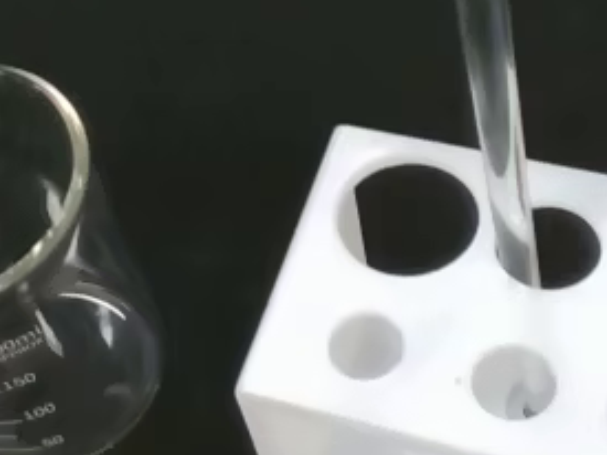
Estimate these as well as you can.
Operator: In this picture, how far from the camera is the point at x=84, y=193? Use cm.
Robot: 29.6 cm
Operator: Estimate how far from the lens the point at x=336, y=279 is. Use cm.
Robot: 28.6 cm
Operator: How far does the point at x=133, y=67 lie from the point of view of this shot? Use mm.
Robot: 438 mm
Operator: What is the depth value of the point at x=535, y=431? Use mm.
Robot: 263 mm
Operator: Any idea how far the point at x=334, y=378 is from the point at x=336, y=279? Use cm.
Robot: 2.3 cm
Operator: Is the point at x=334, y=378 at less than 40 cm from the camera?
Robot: Yes
